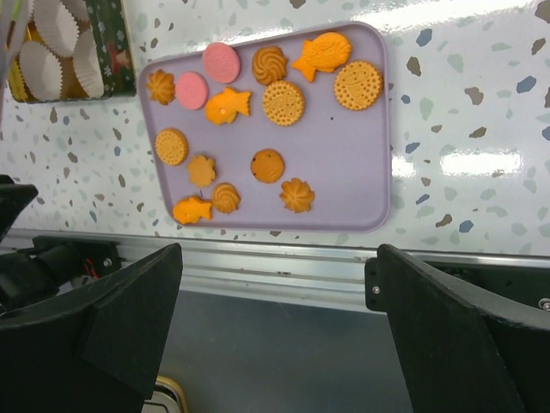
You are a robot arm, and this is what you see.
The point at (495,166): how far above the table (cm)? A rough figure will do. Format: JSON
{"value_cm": 0}
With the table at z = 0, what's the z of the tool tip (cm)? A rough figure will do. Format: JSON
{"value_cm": 25}
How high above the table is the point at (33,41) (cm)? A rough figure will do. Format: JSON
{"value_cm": 3}
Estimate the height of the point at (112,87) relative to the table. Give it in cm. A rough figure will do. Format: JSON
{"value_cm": 4}
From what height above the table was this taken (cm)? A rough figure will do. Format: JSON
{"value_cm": 38}
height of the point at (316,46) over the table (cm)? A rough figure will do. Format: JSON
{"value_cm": 2}
